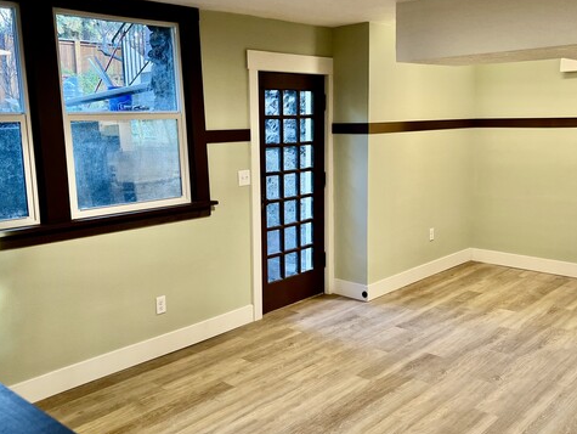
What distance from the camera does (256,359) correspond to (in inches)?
144

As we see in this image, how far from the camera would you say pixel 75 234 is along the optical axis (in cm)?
322

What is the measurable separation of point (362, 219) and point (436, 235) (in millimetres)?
1148

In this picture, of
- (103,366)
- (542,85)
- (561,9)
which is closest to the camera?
(561,9)

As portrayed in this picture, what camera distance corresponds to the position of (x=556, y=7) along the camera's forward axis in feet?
9.62

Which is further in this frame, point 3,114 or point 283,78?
point 283,78

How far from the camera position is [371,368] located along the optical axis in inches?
138

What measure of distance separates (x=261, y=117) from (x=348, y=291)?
170 cm

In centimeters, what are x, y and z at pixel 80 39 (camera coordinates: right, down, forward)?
(-120, -103, 323)

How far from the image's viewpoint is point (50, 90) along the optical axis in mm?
3047

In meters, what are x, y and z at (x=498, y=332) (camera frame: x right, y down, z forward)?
(1.51, 0.83, 4.04)

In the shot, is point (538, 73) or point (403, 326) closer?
point (403, 326)

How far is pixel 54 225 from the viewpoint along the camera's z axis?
3104 millimetres

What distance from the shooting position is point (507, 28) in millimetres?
3146

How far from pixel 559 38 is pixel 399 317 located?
7.58 ft

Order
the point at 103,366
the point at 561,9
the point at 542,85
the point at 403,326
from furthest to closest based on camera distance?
the point at 542,85, the point at 403,326, the point at 103,366, the point at 561,9

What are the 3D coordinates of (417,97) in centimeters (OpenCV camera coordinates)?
(115, -107, 498)

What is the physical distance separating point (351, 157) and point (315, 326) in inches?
56.1

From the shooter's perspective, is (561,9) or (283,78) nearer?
(561,9)

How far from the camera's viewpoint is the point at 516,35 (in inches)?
122

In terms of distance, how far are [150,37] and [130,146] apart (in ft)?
2.34

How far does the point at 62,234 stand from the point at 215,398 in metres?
1.26

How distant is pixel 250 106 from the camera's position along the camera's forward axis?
409 centimetres
